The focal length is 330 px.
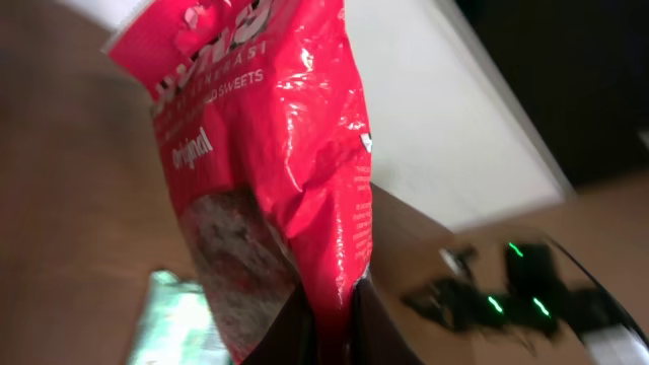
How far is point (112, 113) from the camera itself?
444mm

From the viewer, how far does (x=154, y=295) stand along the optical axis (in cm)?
38.7

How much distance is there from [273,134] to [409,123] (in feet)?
2.285

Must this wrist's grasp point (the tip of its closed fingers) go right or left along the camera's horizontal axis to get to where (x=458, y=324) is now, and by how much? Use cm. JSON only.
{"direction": "right", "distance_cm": 20.0}

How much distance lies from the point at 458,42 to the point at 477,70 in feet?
0.270

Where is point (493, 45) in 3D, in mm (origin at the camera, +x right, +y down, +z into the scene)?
(321, -267, 633)

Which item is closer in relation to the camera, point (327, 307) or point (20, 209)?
point (327, 307)

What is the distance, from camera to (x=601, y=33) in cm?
63.1

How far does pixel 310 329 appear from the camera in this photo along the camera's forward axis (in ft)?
0.234

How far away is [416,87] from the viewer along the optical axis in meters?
0.669

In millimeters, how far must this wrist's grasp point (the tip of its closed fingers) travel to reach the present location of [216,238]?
49

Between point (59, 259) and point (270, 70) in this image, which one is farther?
point (59, 259)

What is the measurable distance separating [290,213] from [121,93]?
49.2cm

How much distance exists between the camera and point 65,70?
42.0 centimetres

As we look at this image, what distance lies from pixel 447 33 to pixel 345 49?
58.4 cm

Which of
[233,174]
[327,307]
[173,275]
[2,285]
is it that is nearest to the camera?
[327,307]

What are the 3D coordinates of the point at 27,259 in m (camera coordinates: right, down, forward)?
(-0.304, 0.077, 0.330)

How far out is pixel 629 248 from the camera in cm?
82.8

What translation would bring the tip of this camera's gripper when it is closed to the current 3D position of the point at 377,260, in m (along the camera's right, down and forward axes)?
(0.120, 0.150, 0.691)

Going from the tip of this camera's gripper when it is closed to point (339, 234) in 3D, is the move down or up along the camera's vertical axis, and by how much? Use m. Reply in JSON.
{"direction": "up", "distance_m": 0.021}

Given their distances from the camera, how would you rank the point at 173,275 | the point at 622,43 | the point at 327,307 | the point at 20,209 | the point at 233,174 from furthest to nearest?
the point at 622,43, the point at 173,275, the point at 20,209, the point at 233,174, the point at 327,307

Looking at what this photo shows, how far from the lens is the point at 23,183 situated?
0.349 metres

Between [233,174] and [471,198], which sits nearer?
[233,174]

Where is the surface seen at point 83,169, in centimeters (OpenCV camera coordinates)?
(-29.6, -1.6, 39.5)

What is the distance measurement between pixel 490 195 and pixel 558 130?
0.264 m

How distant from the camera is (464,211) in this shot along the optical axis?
1.071 metres

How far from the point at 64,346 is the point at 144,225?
0.148 meters
